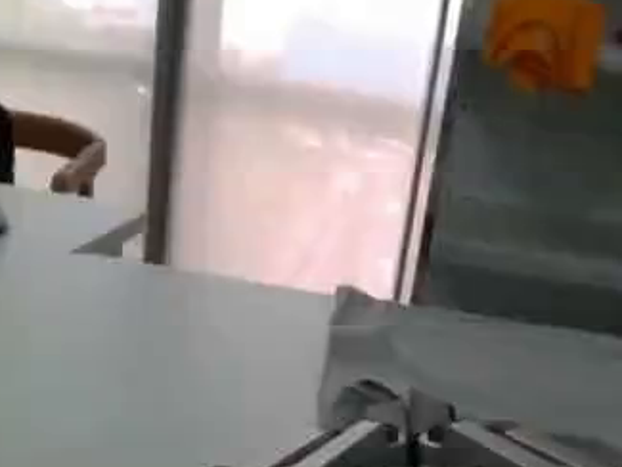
> Is it pixel x=25, y=406 or the shirt near x=617, y=385 that's farther from the camera?
The shirt near x=617, y=385 lies farther out.
> Compare the depth of pixel x=35, y=46 and pixel x=592, y=205. Which is farther?
That would be pixel x=35, y=46.
> The shirt near x=617, y=385 from pixel x=35, y=46, distance? A rough figure will do.
Somewhere around 6 feet.
> Find the distance between pixel x=270, y=184 and the camera. A rough figure will do.
I'd say 6 feet.
> From the camera, how far is pixel x=106, y=441? A rough figure will do.
Looks like 1 foot.
> Which is closer to the camera if you compare pixel x=186, y=266 and pixel x=395, y=52?
Pixel x=395, y=52 sits closer.
